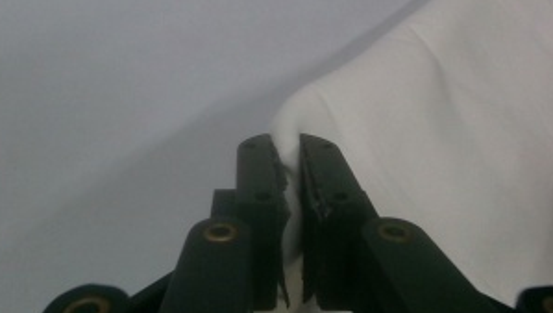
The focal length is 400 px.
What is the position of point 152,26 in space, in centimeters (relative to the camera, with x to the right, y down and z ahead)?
(-5.3, -5.5, 16.5)

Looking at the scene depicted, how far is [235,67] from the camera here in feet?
0.56

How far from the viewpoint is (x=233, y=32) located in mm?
181

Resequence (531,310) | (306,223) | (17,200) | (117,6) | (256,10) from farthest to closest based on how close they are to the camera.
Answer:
(256,10) > (117,6) > (17,200) > (306,223) > (531,310)

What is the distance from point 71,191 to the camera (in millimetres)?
122

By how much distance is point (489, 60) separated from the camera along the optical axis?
23.7cm

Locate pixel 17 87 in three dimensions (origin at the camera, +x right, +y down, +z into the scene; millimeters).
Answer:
(-90, -24, 132)

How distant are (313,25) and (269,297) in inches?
6.18

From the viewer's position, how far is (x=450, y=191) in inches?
6.89

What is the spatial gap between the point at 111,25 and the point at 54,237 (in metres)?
0.09

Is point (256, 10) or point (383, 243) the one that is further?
point (256, 10)

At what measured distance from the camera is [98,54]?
150 millimetres

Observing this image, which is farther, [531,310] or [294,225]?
[294,225]

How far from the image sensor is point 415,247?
0.228 feet

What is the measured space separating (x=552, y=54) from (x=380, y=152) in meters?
0.17

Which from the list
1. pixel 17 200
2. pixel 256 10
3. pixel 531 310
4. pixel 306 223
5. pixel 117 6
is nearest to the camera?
pixel 531 310

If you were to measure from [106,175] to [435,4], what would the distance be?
0.22 metres

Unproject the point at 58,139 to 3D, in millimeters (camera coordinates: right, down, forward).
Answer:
(-73, -6, 129)

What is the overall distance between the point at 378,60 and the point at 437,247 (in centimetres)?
14.3

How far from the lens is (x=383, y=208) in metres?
0.15

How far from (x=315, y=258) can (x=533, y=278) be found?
0.435 feet

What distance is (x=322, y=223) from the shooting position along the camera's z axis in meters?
0.08

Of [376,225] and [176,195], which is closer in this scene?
[376,225]
